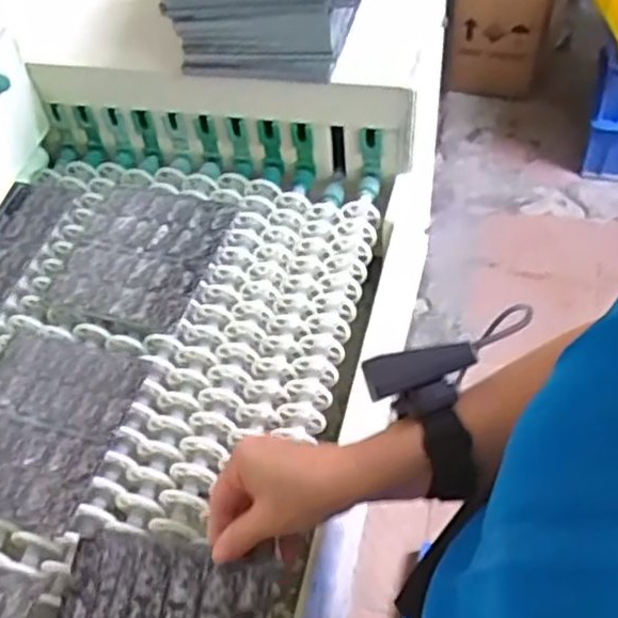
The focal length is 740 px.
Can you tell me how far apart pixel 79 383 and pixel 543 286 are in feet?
5.084

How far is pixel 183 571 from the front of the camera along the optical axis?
49.9 cm

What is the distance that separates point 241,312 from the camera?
0.693 meters

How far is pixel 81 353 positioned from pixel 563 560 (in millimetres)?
497

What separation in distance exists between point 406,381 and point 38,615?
32.3cm

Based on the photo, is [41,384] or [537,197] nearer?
[41,384]

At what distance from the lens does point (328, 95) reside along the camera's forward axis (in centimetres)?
73.6

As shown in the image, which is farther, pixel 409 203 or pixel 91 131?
pixel 409 203

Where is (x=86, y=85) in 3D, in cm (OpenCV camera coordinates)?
(-24.0, -23.8, 80.5)

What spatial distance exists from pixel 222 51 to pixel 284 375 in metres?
0.318

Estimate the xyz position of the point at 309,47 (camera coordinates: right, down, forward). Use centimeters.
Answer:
(-0.1, -23.9, 70.4)

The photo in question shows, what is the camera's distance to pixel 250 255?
2.416 ft

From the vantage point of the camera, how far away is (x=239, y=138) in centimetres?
80.7

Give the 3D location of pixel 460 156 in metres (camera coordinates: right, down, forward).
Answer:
(0.426, -0.427, 2.159)

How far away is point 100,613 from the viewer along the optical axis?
1.597 ft

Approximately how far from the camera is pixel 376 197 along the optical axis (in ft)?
2.559

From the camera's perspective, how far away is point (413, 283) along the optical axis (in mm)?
1097

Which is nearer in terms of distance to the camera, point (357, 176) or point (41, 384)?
point (41, 384)

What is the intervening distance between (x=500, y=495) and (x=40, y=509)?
1.270 ft

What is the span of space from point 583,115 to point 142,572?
2.087 metres

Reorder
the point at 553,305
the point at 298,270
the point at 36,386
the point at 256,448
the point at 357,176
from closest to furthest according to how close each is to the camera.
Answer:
the point at 256,448
the point at 36,386
the point at 298,270
the point at 357,176
the point at 553,305

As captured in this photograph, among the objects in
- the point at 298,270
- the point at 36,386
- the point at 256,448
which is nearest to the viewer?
the point at 256,448

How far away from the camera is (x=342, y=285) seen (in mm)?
708
